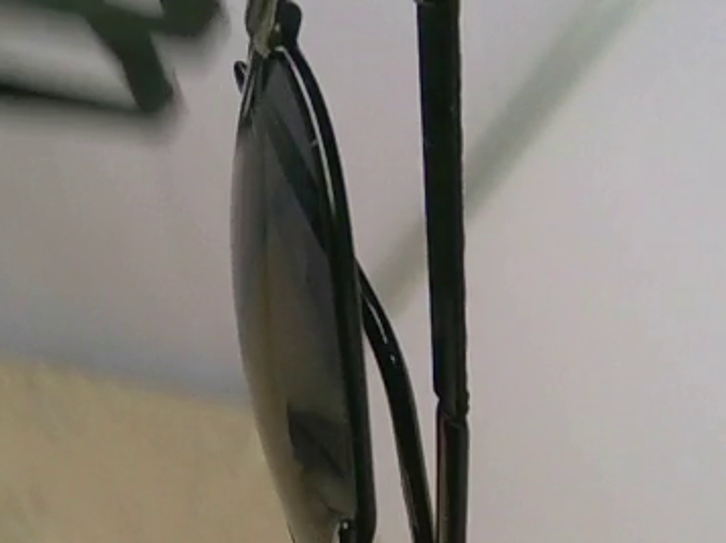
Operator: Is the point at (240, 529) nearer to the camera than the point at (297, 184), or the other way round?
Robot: The point at (297, 184)
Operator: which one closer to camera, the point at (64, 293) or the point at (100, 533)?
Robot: The point at (100, 533)
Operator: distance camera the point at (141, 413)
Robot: Roughly 29.0 inches
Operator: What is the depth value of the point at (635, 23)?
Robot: Roughly 28.8 inches
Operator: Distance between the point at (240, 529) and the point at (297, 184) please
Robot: Roughly 25.9 inches
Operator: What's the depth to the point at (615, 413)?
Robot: Roughly 25.6 inches
